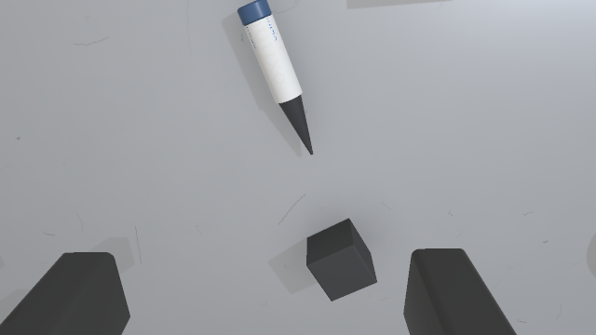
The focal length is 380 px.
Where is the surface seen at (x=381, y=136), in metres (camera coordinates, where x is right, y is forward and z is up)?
(0.057, 0.264, 0.021)

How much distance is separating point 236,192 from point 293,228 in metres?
0.053

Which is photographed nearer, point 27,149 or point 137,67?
point 137,67

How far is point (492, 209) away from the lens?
11.20 inches

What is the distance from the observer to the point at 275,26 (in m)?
0.226

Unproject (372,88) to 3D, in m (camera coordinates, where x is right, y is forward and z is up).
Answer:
(0.049, 0.252, 0.052)

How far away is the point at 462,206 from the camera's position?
284 millimetres

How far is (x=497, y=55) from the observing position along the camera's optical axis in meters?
0.240

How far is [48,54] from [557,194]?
363 millimetres

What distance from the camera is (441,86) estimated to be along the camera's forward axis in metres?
0.249

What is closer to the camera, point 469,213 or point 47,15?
point 47,15

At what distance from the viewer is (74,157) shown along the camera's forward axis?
27.9 centimetres

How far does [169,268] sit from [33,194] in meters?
0.117

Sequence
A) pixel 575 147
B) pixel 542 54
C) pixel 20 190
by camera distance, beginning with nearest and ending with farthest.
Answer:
pixel 542 54, pixel 575 147, pixel 20 190

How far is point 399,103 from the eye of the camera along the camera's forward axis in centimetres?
25.5

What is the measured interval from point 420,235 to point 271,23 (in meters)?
0.189

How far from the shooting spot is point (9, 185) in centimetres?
29.1
